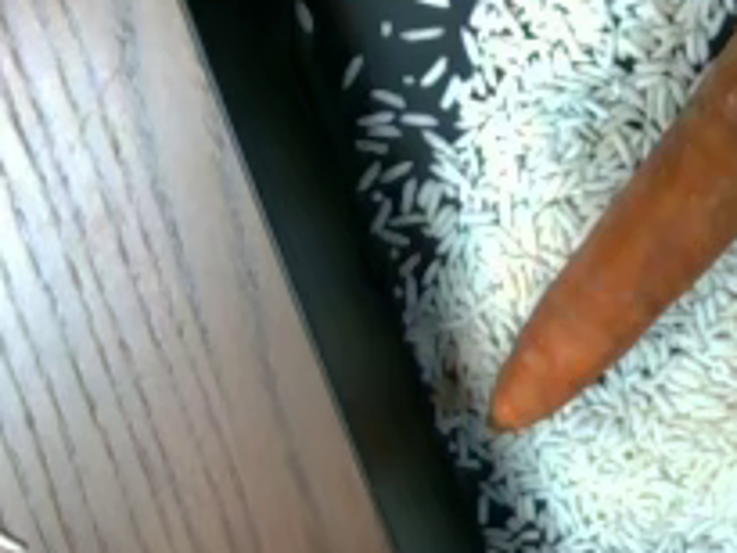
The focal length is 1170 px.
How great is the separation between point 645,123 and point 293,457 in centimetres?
9.7

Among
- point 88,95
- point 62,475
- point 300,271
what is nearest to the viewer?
point 300,271

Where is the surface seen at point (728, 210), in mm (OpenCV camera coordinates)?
(63, -12, 197)

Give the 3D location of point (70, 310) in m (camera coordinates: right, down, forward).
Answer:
(-0.055, 0.006, 0.238)

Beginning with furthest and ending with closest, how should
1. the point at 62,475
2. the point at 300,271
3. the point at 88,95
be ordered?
the point at 62,475, the point at 88,95, the point at 300,271

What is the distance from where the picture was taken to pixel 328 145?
22.1 centimetres

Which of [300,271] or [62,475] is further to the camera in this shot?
[62,475]

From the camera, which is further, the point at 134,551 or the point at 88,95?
the point at 134,551

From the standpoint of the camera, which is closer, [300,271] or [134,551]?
[300,271]

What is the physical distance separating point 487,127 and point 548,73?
0.60 inches

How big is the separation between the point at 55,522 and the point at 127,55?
0.314ft

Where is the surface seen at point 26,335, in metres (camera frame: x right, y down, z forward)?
(-0.064, 0.011, 0.240)

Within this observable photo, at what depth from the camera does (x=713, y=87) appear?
19.6cm

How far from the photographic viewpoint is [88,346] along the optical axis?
24.0 centimetres

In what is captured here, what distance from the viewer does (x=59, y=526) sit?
0.823 ft

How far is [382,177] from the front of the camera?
222 mm

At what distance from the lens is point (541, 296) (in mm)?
224

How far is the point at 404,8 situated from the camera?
214 millimetres

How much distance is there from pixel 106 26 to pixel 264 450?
0.09m

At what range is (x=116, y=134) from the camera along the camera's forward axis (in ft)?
0.75

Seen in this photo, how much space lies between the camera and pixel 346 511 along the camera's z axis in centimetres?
24.6

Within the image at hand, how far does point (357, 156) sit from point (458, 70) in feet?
0.08

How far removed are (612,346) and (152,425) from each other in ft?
0.31
